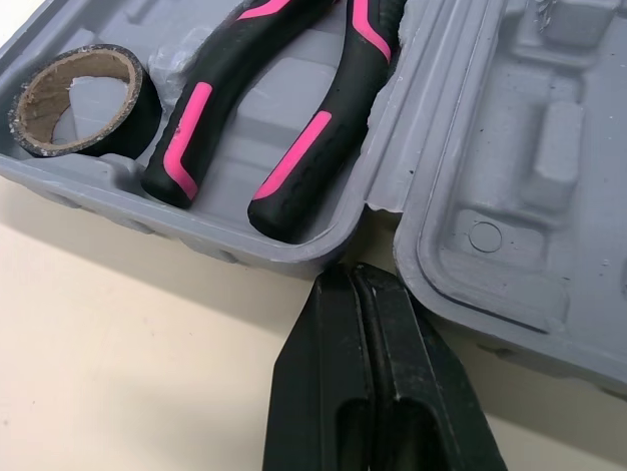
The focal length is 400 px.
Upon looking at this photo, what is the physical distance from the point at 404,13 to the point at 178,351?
111 mm

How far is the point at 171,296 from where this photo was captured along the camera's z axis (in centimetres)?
10.3

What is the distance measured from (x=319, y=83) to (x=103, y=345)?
93 mm

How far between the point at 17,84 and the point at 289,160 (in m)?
0.09

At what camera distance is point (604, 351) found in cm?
6.5

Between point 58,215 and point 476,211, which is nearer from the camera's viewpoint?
point 476,211

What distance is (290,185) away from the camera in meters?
0.09

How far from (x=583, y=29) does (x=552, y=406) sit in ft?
0.32

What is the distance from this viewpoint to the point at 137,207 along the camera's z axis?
8.9cm

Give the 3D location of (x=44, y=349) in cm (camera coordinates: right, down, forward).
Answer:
(-6.9, 2.9, 10.1)

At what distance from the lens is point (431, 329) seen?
0.07 m

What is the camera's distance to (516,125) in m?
0.10

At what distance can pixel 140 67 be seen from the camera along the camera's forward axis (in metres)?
0.12

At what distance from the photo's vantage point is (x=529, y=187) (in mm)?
92

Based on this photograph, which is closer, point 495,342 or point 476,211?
point 495,342

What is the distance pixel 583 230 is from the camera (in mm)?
92

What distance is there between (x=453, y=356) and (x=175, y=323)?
67 mm

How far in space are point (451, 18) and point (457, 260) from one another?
7.0 centimetres

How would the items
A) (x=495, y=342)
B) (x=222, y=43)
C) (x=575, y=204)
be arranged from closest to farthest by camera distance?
1. (x=495, y=342)
2. (x=575, y=204)
3. (x=222, y=43)

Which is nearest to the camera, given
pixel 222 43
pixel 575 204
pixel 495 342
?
pixel 495 342

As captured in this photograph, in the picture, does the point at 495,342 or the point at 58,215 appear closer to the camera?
the point at 495,342

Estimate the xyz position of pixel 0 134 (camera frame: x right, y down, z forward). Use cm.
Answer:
(-9.0, -2.9, 11.4)

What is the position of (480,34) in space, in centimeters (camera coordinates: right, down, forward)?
(4.3, -5.2, 10.0)
